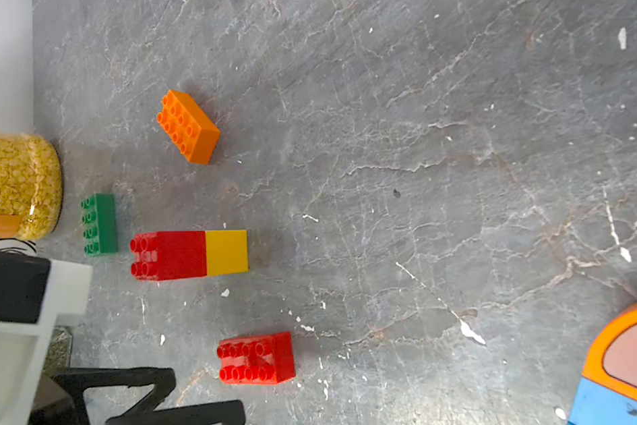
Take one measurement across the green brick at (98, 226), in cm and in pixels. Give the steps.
True size ≈ 6.4 cm
Endpoints: (96, 194), (101, 255)
Size in pixels = √((101 - 96)² + (255 - 194)²) = 61 px
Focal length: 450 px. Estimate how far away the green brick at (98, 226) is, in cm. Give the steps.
Distance from the camera = focal length × true size / size in pixels = 450 × 6.4 / 61 = 47.2 cm
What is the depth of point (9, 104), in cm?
69.7
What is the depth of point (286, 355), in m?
0.330
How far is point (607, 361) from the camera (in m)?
0.178
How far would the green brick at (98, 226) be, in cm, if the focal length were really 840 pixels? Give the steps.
Distance from the camera = focal length × true size / size in pixels = 840 × 6.4 / 61 = 88.1 cm
